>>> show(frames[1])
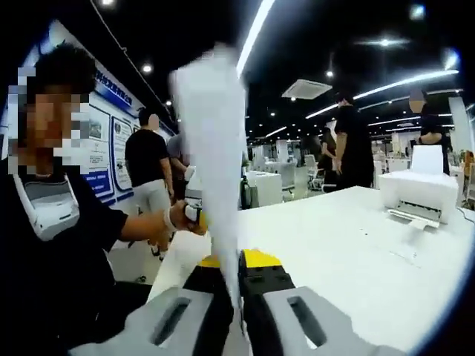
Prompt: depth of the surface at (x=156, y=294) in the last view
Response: 0.23 m.

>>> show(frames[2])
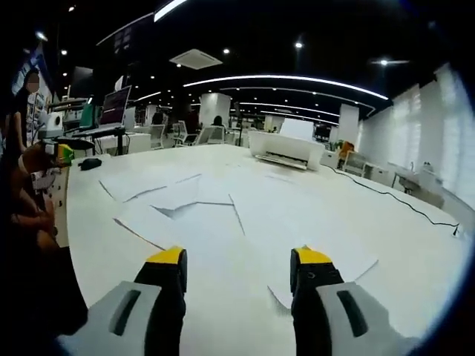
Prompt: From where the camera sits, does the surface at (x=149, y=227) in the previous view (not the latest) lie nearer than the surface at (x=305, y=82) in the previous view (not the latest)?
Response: Yes.

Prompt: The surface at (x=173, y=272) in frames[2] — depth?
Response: 0.07 m.

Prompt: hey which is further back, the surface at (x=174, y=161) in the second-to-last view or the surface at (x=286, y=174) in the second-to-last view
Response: The surface at (x=286, y=174) in the second-to-last view.

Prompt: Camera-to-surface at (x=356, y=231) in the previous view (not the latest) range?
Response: 0.38 m.

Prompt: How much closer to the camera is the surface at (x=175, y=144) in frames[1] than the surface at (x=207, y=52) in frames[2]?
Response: 0.47 m.

